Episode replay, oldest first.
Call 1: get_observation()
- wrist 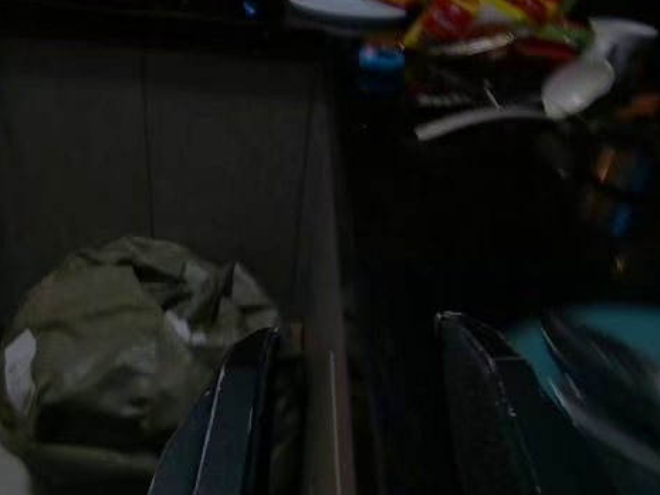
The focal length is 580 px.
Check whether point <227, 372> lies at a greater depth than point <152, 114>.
nope
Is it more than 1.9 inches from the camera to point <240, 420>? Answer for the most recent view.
yep
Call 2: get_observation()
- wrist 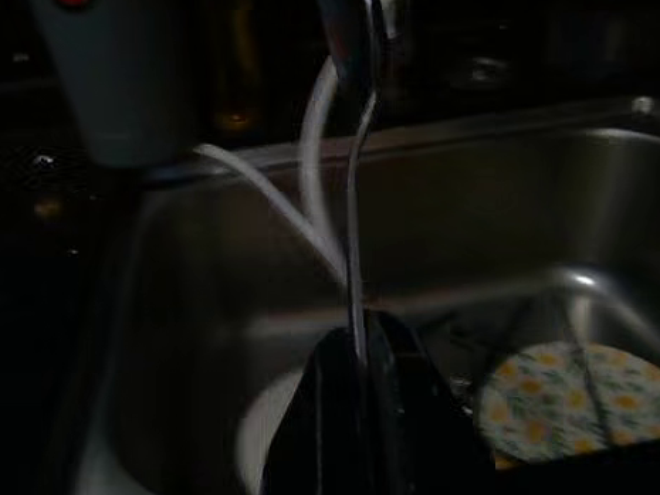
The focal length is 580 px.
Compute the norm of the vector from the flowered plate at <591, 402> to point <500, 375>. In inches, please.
3.0
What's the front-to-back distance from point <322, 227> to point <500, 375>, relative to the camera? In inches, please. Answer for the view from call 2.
4.3
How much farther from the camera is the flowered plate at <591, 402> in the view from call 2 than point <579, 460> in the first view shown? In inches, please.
16.8
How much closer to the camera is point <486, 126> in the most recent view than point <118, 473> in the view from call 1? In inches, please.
10.5
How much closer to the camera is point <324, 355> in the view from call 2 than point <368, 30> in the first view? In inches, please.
39.0
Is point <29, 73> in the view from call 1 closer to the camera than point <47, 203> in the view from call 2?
nope
